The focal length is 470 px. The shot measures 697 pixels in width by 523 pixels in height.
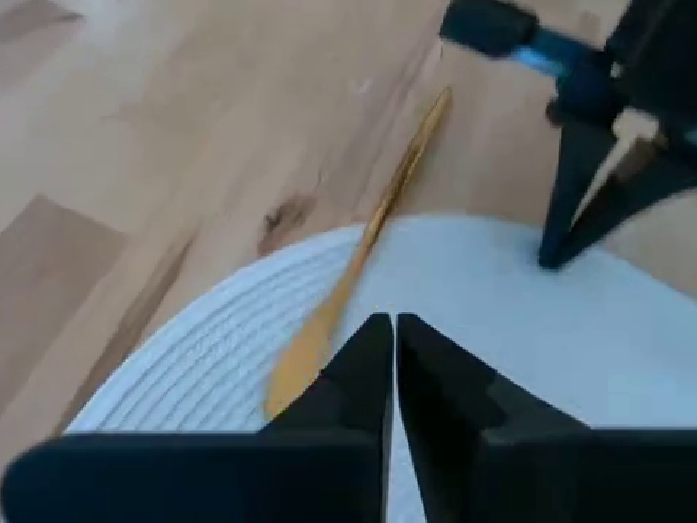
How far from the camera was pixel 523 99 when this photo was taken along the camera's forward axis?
0.292 m

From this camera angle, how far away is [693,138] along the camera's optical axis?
19.2 cm

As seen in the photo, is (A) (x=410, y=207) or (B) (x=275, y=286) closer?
(B) (x=275, y=286)

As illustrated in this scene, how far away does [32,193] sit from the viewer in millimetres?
194

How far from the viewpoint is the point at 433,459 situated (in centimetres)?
7.7

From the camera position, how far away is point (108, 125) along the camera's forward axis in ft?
0.714

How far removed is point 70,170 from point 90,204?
0.020m

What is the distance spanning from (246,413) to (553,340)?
138mm

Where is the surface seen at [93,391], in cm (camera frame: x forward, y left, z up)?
(16.4, 9.0, -4.6)

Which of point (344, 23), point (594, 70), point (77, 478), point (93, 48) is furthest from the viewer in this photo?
point (344, 23)

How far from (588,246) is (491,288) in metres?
0.051

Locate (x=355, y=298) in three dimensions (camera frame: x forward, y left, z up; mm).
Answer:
(201, -3, -16)

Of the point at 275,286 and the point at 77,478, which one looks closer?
the point at 77,478

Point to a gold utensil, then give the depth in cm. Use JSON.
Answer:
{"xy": [379, 218], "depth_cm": 22.3}

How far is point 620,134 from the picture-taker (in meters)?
0.297

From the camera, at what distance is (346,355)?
0.082 meters

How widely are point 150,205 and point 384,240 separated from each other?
105mm

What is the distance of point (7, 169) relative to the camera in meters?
0.197
